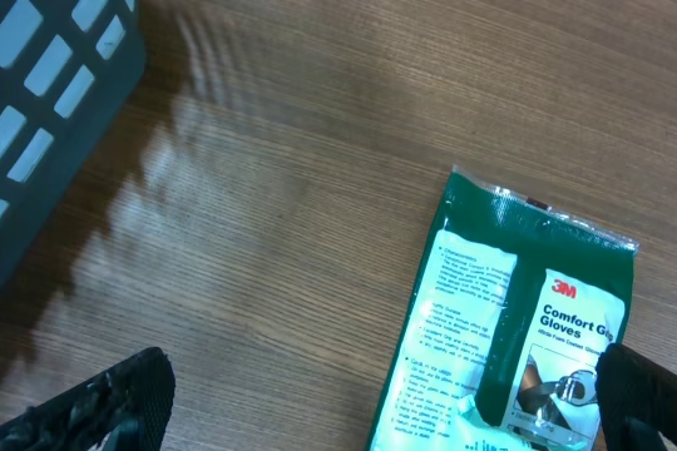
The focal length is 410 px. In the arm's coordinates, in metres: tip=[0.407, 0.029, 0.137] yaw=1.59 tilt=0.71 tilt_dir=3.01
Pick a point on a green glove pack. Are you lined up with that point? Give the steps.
Green glove pack: pixel (519, 307)
Where the gripper would land if lowered straight down: (352, 344)
Offset right in the image ≈ 0.096 m
Offset up in the image ≈ 0.021 m
Image right, in the arm's axes = (cos(yaw), sin(yaw)) = (cos(1.59), sin(1.59)) = (-0.019, 1.000)
Image up, in the arm's axes = (-sin(yaw), cos(yaw)) = (-1.000, -0.019)
Move = offset right * image right + offset up * image up = 0.096 * (-0.019, 1.000) + 0.021 * (-1.000, -0.019) = (-0.023, 0.096) m
Target = tip + move = (0.407, 0.029) + (-0.023, 0.096) = (0.384, 0.125) m
Distance to move = sqrt((-0.023)^2 + 0.096^2) = 0.099 m
Lined up (within 0.02 m)? 0.099 >= 0.02, so no
